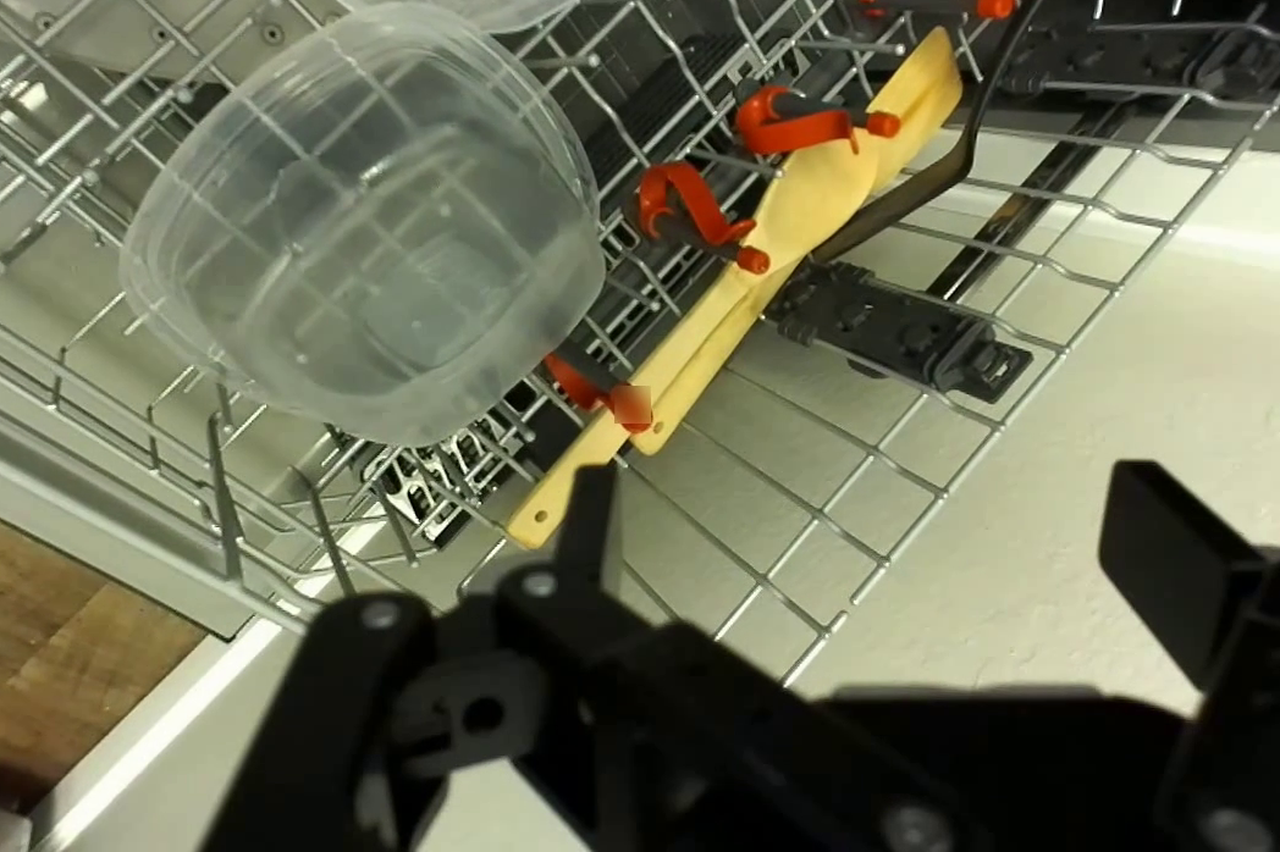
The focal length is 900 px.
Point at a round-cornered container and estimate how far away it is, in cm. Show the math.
Position in the image: (360, 261)
Edges: (229, 383), (533, 79)
Size in the image = sqrt((533 - 229)**2 + (383 - 79)**2) = 430 px
Real size ~ 16.6 cm
Depth = focal length * real size / size in the image = 900 * 16.6 / 430 = 34.7 cm
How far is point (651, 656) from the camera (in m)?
0.09
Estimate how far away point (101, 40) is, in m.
0.35
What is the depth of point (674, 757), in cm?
8.6
